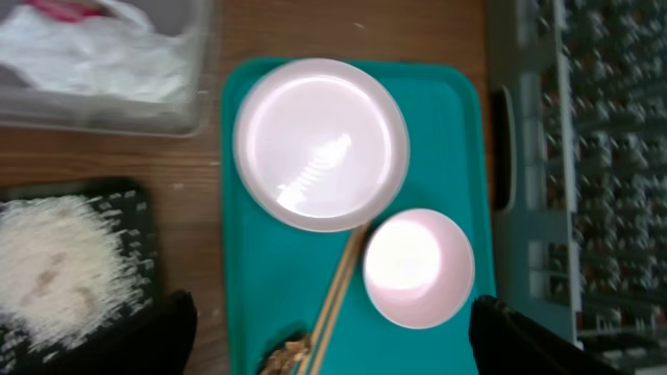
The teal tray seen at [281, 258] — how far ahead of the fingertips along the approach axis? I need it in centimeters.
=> 21.9 centimeters
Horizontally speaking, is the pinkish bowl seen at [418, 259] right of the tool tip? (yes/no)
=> yes
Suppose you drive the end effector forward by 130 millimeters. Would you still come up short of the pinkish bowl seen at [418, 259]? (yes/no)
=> yes
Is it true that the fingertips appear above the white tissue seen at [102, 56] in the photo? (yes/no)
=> no
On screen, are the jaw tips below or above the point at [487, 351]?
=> above
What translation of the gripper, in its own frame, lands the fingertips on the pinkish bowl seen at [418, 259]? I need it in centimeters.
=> right by 9.7 centimeters; down by 17.3 centimeters; forward by 24.3 centimeters
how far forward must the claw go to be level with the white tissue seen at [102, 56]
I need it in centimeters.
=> 25.9 centimeters
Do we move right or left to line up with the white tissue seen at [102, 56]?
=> left
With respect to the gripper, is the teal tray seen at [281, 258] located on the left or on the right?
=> left
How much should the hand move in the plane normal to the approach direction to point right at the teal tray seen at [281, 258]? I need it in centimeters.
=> left by 5.5 centimeters; down by 15.3 centimeters
